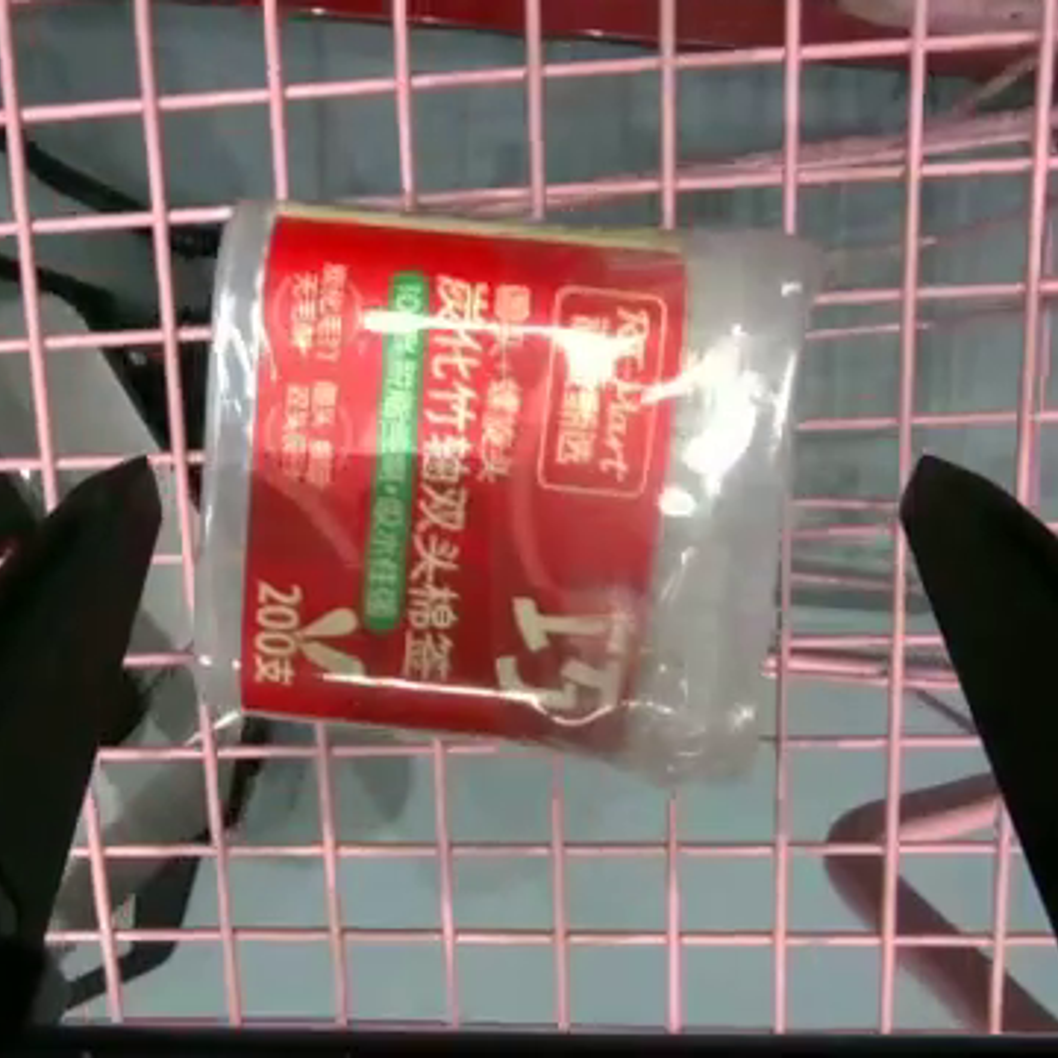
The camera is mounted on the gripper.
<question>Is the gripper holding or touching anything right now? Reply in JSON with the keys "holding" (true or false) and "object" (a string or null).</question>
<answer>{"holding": false, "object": null}</answer>
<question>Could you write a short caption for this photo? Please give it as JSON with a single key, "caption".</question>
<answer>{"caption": "A clear plastic package with a red label, seen against a pink wire grid between two black gripper fingers"}</answer>
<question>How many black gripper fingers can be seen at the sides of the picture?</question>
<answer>There are two black gripper fingers, one on each side.</answer>
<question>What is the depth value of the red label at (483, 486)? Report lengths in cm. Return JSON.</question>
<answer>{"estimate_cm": 14.1}</answer>
